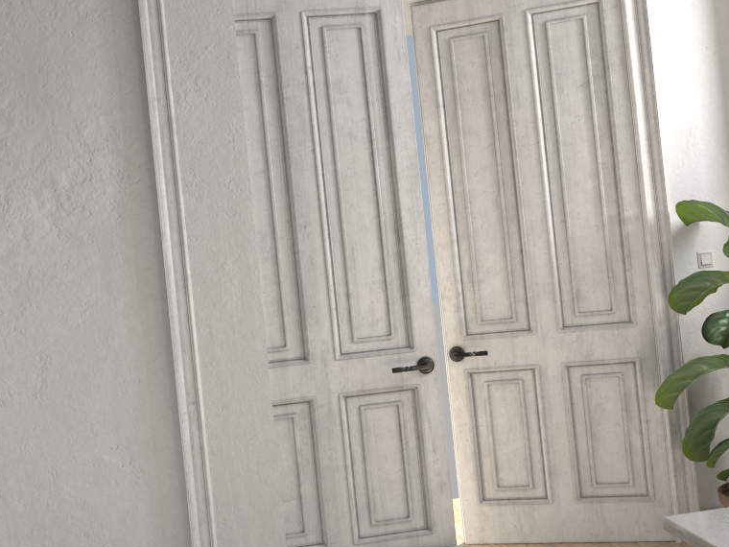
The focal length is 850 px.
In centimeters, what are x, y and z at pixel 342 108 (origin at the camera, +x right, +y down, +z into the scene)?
(-10, -77, 398)

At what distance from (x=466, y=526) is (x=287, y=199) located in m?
1.92

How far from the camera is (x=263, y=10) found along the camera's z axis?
12.9ft

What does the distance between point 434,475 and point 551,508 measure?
2.34 ft

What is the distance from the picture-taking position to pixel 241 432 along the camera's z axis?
152 inches

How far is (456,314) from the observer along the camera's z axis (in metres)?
4.38

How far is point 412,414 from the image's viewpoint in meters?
3.99

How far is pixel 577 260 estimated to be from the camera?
4.22 meters

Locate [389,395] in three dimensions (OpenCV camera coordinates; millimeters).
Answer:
(120, 572, 3977)

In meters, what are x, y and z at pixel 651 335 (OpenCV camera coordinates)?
(1.40, 0.30, 4.10)

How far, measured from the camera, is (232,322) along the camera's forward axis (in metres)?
3.86

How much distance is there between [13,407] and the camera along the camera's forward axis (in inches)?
148

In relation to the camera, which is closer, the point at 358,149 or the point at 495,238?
the point at 358,149

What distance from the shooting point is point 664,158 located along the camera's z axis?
4.11 meters

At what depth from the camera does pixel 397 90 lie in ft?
13.1

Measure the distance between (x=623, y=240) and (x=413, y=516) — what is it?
1.67 m

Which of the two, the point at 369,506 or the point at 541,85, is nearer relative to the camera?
the point at 369,506

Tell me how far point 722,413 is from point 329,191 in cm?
207

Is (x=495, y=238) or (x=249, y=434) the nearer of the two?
(x=249, y=434)

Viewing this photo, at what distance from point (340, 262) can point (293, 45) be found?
3.36ft

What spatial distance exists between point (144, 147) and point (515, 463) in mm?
2384
